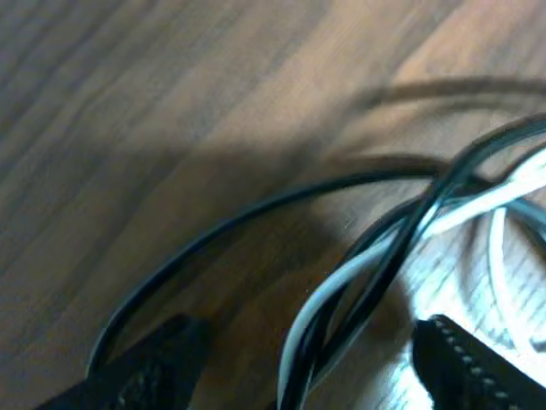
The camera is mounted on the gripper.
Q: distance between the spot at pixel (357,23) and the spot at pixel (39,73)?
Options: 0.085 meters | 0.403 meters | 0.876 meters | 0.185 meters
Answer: 0.085 meters
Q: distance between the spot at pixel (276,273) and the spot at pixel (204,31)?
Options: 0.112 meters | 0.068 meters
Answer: 0.068 meters
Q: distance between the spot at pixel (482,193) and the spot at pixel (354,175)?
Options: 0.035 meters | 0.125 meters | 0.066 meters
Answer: 0.035 meters
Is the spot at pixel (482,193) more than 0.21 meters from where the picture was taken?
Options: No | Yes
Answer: No
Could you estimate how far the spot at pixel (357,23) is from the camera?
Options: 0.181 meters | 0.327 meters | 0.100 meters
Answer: 0.100 meters
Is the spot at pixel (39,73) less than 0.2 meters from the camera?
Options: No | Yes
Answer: Yes
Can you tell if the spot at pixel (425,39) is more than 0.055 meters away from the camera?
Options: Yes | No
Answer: Yes
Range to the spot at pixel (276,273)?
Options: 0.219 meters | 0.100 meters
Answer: 0.100 meters
